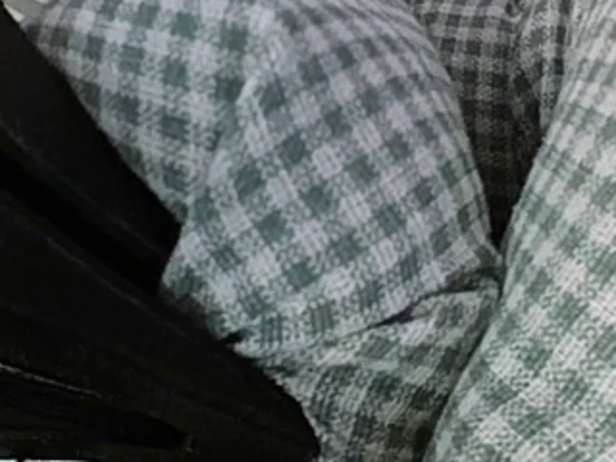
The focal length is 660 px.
the surface at (x=466, y=282)–the cushion near (x=314, y=206) distance:
0.02 metres
camera range to the cushion near (x=314, y=206):
0.08 metres
sensor-to-surface at (x=564, y=282) distance:
0.07 metres
measured depth of the surface at (x=357, y=51):
0.08 metres
the surface at (x=576, y=174) z distance from camera:
0.07 metres
the surface at (x=430, y=314) distance from lens:
0.08 metres
